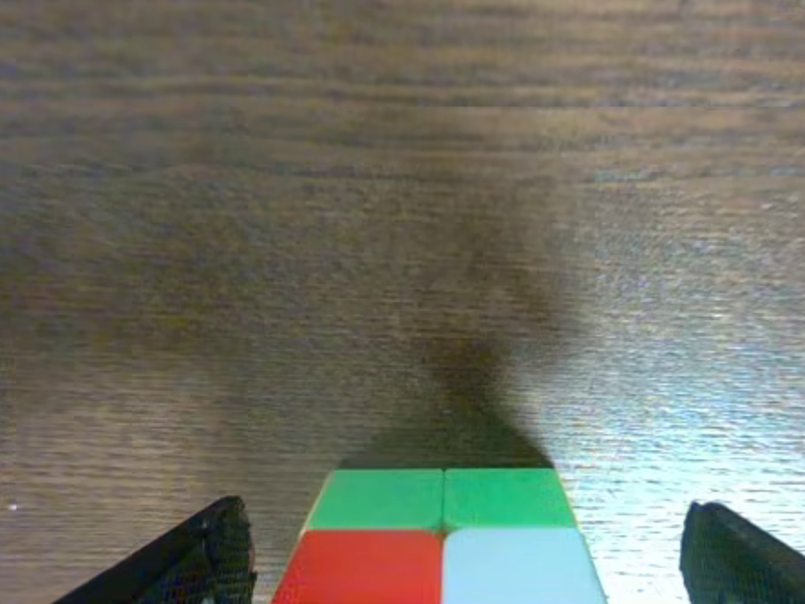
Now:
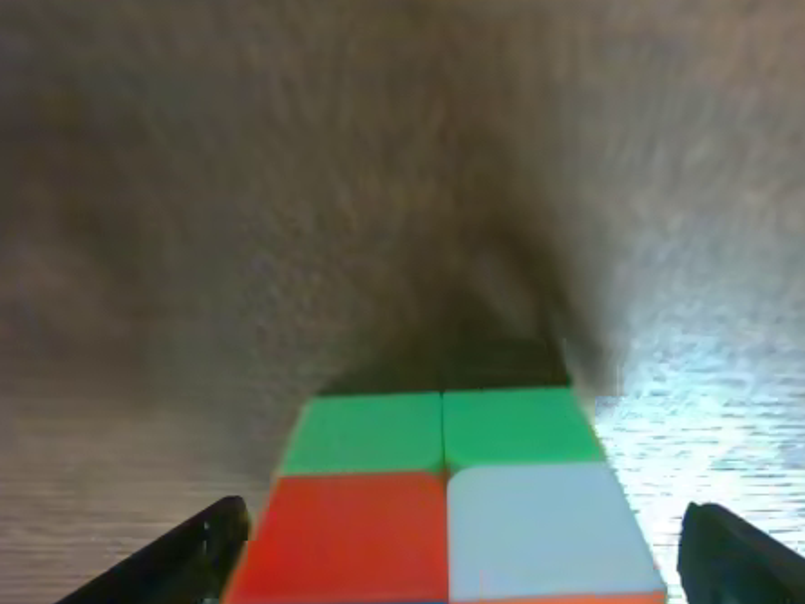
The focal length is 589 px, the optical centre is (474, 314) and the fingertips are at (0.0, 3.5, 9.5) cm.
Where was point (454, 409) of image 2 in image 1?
[453, 484]
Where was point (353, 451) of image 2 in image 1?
[374, 513]
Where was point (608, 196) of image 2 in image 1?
[602, 315]
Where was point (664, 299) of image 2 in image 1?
[654, 398]
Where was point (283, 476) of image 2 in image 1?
[309, 529]
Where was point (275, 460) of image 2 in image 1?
[303, 514]
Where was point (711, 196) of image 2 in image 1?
[687, 317]
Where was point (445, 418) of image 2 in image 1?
[446, 490]
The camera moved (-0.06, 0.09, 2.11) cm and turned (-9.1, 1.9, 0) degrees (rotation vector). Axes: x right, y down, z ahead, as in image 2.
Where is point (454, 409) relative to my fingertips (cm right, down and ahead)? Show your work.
Match in image 1: (453, 484)
Lens distortion: too large to triangulate
Depth by eye ≈ 10.1 cm
Right of the camera = (x - centre x) · depth / focal length = (454 - 474) · 10.1 / 589 = -0.3 cm
Down from the camera = (y - centre y) · depth / focal length = (409 - 314) · 10.1 / 589 = 1.6 cm
From the fingertips = (right, down, depth) - fingertips = (-0.3, 1.6, 10.1) - (0.0, 3.5, 9.5) = (-0.3, -1.9, 0.6) cm
Is that point where the fingertips would close? maybe
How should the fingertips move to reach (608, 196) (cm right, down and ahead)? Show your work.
Match in image 1: (602, 315)
Lens distortion: small
Without the rotation = (602, 315) rotated by (9.1, -1.9, 0) degrees = (583, 221)
Parallax in x = 583 - 608 = -25 px
Pixels from centre = 583 - 474 = 109 px
Depth = (focal length · move right - pixels from centre · move ahead) / parallax = (589 · (-0.06) - 109 · 2.11) / (-25) = (-35.34 - 229.99) / (-25) = -265.33 / (-25) = 10.6 cm
Right of the camera = (x - centre x) · depth / focal length = (608 - 474) · 10.6 / 589 = 2.4 cm
Down from the camera = (y - centre y) · depth / focal length = (196 - 314) · 10.6 / 589 = -2.1 cm
From the fingertips = (right, down, depth) - fingertips = (2.4, -2.1, 10.6) - (0.0, 3.5, 9.5) = (2.4, -5.6, 1.1) cm
Is that point where the fingertips would close? no
